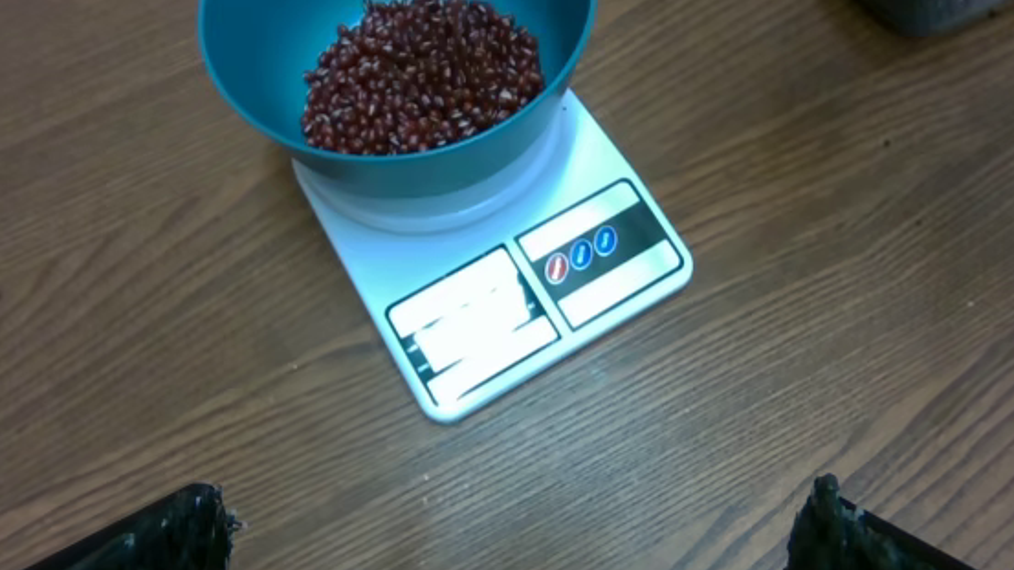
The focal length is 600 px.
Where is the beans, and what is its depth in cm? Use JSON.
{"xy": [420, 70], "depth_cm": 29.4}
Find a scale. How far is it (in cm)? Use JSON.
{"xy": [479, 374], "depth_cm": 28.1}
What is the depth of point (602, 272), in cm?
29.5
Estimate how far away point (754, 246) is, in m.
0.316
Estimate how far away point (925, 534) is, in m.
0.267
